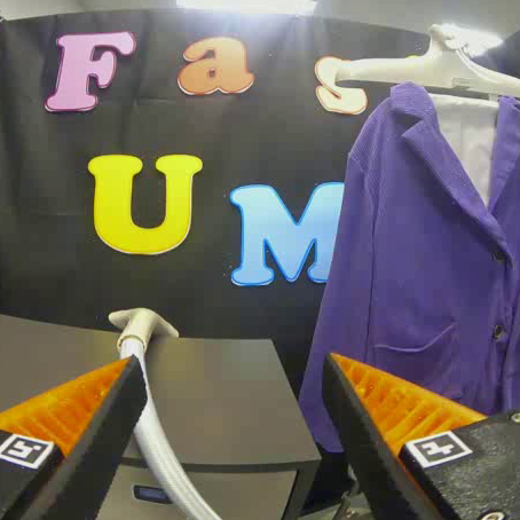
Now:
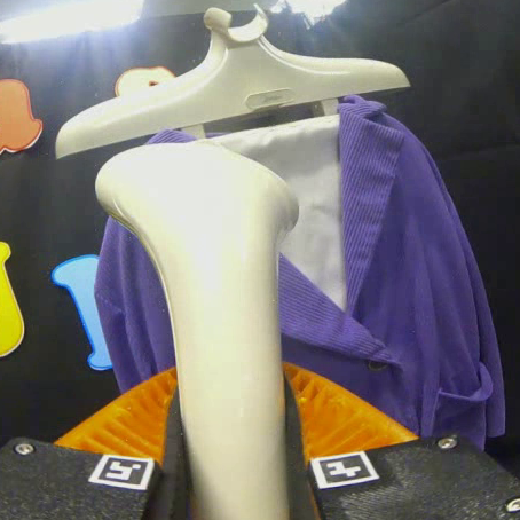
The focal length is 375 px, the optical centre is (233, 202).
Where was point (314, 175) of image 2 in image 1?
[481, 129]
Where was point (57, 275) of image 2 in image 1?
[235, 195]
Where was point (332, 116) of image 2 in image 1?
[494, 102]
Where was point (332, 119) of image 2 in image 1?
[494, 103]
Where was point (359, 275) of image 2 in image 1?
[497, 190]
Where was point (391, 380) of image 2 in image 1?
[503, 274]
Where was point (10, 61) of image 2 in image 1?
[232, 24]
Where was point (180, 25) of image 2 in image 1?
[369, 32]
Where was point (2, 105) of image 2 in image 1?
[222, 56]
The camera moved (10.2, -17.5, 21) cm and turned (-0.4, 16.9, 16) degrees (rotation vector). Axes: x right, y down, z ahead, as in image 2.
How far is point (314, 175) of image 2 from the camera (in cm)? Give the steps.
In image 1: (481, 129)
Lens distortion: too large to triangulate
Depth ≈ 33.9 cm
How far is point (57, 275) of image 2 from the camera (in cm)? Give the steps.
In image 1: (235, 195)
Lens distortion: too large to triangulate
Depth ≈ 77.7 cm
